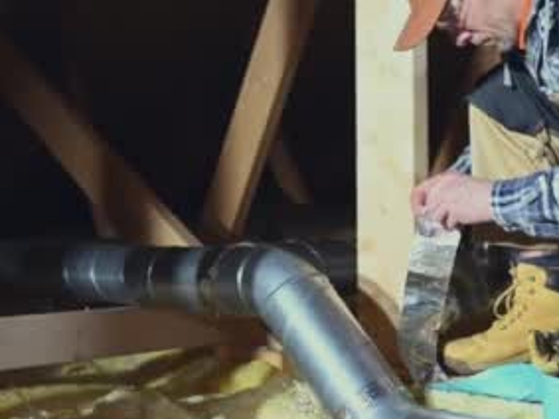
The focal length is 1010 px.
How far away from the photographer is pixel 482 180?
1.77m

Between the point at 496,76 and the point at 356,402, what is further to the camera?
the point at 496,76

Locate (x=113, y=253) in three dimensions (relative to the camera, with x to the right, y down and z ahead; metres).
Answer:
(-0.37, 0.10, 2.31)

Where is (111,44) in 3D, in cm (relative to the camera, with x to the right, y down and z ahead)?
(-55, -54, 339)

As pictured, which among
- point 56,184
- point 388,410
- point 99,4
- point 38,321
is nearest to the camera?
point 388,410

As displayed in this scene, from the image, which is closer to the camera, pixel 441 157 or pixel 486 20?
pixel 486 20

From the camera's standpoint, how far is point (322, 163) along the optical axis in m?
4.45

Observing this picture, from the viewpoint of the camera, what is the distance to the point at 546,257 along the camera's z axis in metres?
1.95

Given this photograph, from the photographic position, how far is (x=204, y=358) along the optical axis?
2.29 meters

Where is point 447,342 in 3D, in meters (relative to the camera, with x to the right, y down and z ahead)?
(0.35, 0.28, 2.08)

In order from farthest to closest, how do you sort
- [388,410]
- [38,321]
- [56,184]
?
[56,184] → [38,321] → [388,410]

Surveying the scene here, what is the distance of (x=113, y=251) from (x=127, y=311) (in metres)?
0.31

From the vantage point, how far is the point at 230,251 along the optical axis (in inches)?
74.3

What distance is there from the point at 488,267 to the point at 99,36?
159cm

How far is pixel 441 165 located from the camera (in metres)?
3.40

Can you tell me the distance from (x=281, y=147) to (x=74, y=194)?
2.73ft

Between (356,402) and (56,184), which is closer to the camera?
(356,402)

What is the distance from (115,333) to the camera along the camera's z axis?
200cm

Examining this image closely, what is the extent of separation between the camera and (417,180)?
6.08 ft

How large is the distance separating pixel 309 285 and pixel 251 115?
700mm

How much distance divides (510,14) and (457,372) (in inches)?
27.6

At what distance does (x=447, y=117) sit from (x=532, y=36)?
7.59 ft

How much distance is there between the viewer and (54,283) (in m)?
2.62
